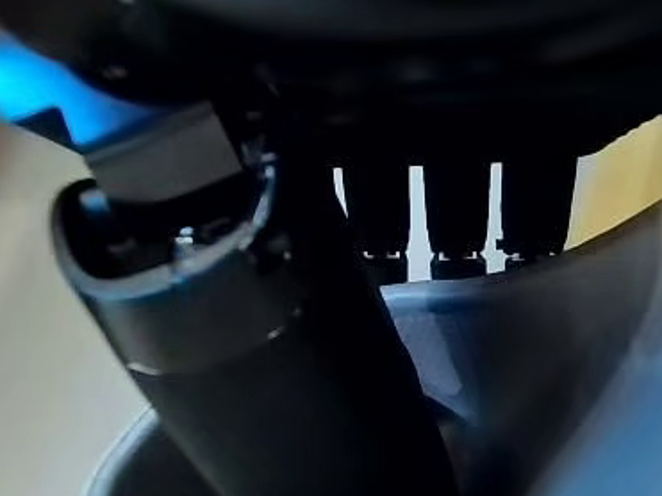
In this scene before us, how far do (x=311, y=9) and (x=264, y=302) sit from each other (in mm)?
28

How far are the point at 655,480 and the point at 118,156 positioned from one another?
93 millimetres

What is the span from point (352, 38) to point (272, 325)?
30 millimetres

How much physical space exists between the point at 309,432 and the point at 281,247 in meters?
0.03

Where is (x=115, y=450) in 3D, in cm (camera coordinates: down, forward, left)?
(3.3, 9.0, 3.5)

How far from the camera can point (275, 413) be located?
0.213 feet

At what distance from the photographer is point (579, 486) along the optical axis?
8.8 cm

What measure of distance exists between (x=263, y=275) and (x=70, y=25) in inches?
1.10

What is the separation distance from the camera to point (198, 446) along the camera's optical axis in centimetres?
6.9

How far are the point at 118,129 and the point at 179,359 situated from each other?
0.97 inches

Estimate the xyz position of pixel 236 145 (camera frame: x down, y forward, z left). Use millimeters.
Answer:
(-11, 59, 10)

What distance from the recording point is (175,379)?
63 millimetres

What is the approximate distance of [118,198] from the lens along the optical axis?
0.199ft

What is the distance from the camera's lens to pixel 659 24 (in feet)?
0.16

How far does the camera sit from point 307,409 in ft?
0.21

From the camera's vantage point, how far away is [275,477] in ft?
0.23

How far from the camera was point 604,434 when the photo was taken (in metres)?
0.09

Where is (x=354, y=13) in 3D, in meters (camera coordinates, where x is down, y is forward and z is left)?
(-0.020, 0.050, -0.002)
